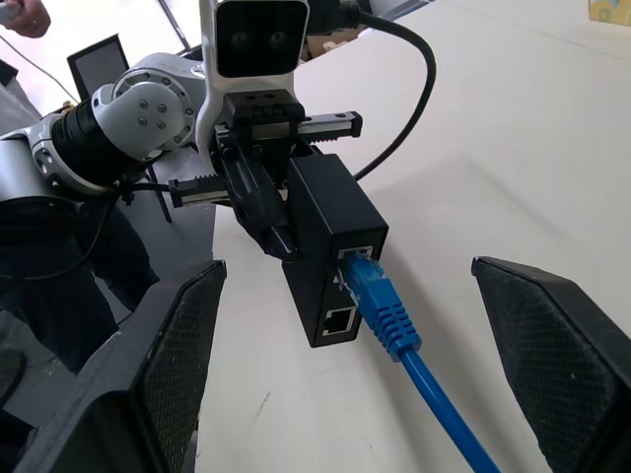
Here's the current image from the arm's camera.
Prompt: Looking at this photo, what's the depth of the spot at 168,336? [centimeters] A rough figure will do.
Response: about 7 cm

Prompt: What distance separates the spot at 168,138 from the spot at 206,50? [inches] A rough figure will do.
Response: about 4 in

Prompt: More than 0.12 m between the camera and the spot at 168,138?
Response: yes

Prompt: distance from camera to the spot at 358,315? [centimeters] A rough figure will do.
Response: about 15 cm

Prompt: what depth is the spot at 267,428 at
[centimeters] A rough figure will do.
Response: about 21 cm

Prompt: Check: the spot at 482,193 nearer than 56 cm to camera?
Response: yes

